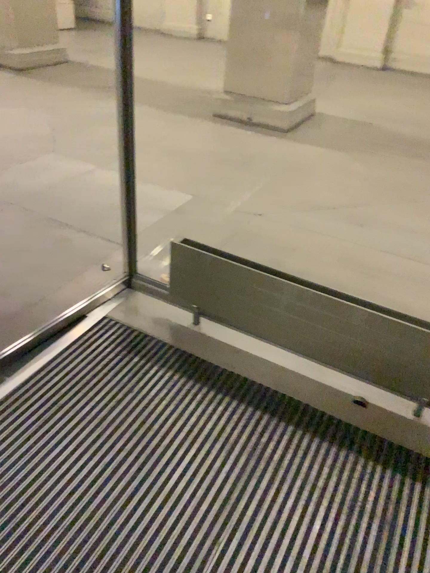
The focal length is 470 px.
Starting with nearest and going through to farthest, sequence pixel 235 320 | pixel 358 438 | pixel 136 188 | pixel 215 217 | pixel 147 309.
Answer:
pixel 358 438 → pixel 235 320 → pixel 147 309 → pixel 215 217 → pixel 136 188

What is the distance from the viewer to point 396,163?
4.21m

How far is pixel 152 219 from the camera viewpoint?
299 cm

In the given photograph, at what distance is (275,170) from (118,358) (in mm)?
2422

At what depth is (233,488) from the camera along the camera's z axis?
1515 millimetres

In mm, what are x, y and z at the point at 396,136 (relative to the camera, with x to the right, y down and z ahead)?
(1875, -1480, 4879)

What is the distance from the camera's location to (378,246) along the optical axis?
2.93 m

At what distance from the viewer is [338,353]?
6.11 feet

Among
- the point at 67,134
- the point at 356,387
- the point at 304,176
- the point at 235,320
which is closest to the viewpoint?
the point at 356,387

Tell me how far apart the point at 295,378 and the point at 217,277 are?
520 mm

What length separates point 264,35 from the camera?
175 inches

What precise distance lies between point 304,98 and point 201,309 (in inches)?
133

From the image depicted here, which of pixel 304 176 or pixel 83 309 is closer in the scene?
pixel 83 309

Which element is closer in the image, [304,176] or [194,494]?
[194,494]

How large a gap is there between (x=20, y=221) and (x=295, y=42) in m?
3.03

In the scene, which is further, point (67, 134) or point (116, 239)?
point (67, 134)

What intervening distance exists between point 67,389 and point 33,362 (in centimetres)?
21

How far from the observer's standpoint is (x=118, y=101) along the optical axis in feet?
6.28

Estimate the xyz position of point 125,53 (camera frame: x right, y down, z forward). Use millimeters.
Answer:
(-333, -852, 1783)

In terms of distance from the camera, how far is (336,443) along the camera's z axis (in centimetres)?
169

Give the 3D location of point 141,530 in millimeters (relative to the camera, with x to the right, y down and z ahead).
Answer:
(-213, 729, 1382)

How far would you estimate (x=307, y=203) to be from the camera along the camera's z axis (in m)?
3.37

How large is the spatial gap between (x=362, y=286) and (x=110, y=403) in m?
1.47
